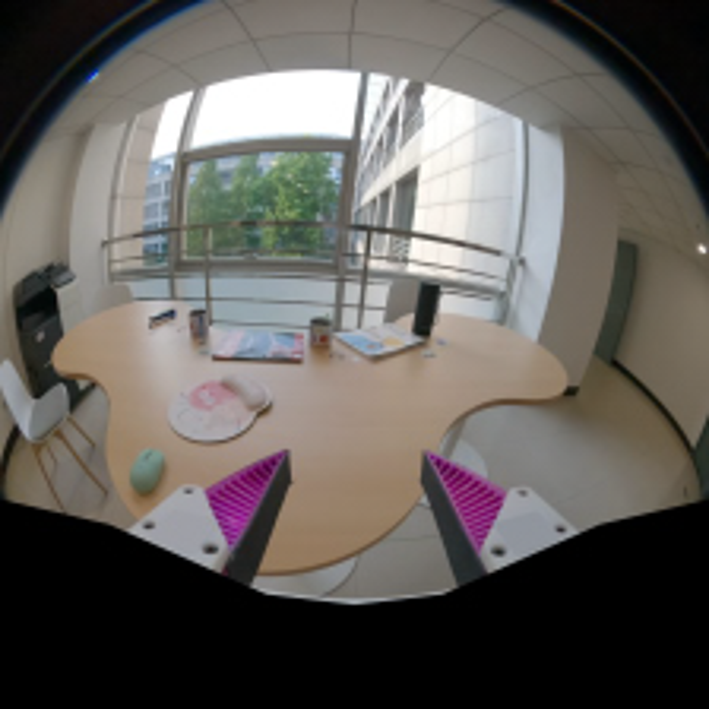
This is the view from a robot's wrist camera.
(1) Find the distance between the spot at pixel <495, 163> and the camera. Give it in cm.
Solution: 217.9 cm.
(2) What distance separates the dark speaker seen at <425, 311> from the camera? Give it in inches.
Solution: 40.9 in.
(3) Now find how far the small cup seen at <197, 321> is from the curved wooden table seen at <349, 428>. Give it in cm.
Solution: 65.5 cm.
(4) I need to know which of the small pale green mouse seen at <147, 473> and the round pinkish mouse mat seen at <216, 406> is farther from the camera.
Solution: The round pinkish mouse mat.
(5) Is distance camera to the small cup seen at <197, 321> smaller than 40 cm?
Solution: Nope.
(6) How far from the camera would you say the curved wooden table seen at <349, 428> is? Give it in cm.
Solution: 55.9 cm.
